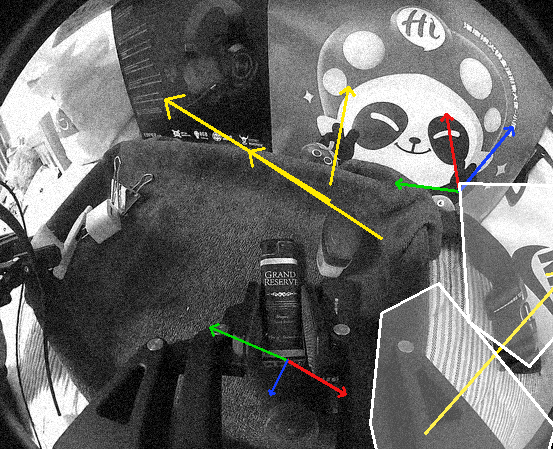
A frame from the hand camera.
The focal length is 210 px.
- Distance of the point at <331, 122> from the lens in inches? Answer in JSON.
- {"value_in": 5.4}
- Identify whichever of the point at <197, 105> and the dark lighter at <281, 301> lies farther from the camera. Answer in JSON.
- {"value": "point at <197, 105>"}
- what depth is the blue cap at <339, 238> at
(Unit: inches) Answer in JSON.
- {"value_in": 4.4}
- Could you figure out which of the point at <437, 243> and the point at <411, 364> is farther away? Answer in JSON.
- {"value": "point at <437, 243>"}
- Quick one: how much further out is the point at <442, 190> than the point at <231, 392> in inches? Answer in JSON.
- {"value_in": 1.8}
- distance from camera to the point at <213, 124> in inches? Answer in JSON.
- {"value_in": 7.7}
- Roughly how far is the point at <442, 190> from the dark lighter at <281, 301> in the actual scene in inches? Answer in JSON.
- {"value_in": 6.2}
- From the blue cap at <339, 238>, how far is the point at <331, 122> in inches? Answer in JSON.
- {"value_in": 3.5}
